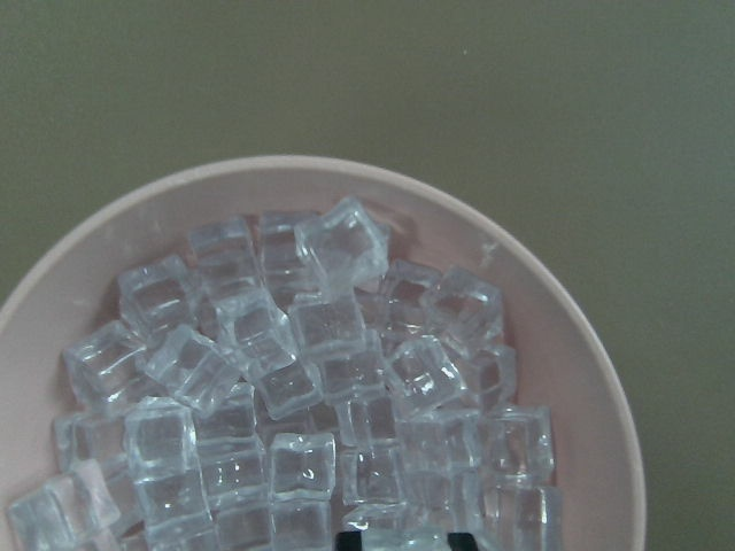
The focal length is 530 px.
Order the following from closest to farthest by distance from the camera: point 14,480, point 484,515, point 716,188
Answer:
point 14,480 < point 484,515 < point 716,188

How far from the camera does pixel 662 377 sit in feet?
0.790

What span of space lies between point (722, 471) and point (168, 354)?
0.244 metres

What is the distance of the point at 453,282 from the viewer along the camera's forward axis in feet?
0.637

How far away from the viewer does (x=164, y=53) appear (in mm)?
249

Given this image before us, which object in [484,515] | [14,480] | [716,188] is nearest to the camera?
[14,480]

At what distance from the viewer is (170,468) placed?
0.187m

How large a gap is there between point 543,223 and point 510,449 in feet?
0.343

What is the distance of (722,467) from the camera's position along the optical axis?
240mm

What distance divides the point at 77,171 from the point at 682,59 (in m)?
0.284

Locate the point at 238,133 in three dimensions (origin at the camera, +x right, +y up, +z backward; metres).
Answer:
(-0.060, 0.067, -0.248)

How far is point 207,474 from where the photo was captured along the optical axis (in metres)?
0.193

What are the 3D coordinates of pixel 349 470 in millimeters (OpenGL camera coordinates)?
(-7, -72, -201)

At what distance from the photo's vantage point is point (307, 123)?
0.247m

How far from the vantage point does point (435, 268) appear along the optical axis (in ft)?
0.651

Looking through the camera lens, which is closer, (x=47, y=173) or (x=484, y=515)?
(x=484, y=515)

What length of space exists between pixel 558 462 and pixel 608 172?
0.431 ft

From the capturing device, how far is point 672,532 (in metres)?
0.240

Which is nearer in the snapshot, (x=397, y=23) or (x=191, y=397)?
(x=191, y=397)

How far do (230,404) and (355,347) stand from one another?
1.96 inches

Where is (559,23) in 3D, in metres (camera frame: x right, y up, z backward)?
(0.088, 0.117, -0.244)

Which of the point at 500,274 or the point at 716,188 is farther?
the point at 716,188

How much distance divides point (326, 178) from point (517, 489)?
12.9cm
